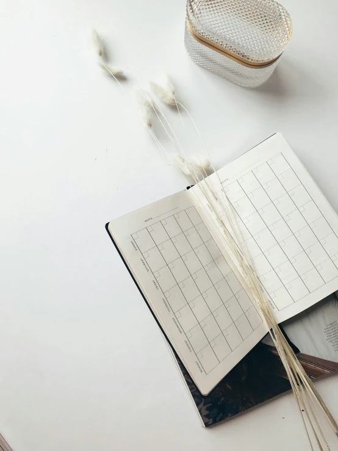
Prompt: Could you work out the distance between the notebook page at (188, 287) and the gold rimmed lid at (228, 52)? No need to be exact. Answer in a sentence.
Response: The Euclidean distance from the notebook page at (188, 287) to the gold rimmed lid at (228, 52) measures 276 mm.

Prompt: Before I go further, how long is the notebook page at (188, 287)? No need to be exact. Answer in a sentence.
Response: The overall length of the notebook page at (188, 287) works out to 199 mm.

